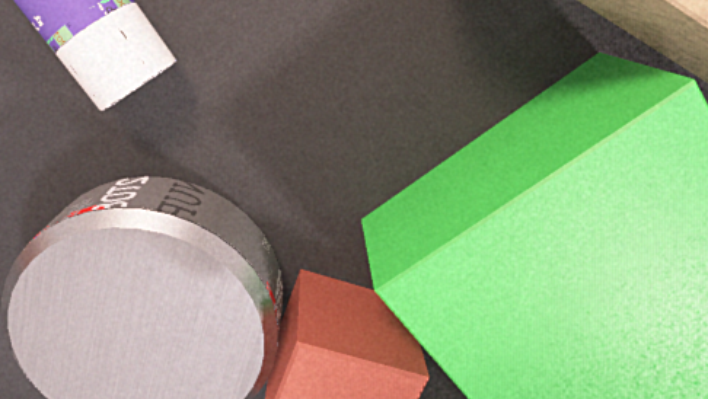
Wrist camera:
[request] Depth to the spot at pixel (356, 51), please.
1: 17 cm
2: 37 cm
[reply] 1
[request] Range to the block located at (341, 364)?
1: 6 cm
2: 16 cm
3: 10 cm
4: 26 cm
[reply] 2
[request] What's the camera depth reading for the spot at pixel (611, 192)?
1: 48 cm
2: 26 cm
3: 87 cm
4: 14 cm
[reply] 4
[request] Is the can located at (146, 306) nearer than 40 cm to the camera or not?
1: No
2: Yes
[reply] 2
